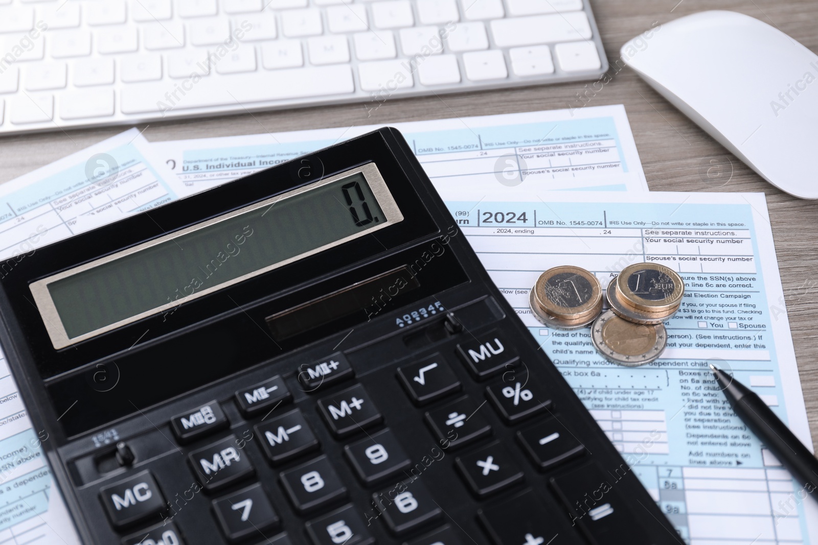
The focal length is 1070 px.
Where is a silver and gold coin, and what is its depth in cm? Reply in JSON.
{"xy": [566, 298], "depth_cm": 35.4}
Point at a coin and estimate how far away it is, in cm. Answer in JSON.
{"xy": [628, 340], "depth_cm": 34.7}
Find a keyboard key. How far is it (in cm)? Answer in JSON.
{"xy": [541, 29], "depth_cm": 42.5}
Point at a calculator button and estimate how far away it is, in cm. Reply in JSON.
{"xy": [519, 398], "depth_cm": 30.9}
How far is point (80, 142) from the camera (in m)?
0.41
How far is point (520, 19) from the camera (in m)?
0.43
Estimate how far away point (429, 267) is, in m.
0.34
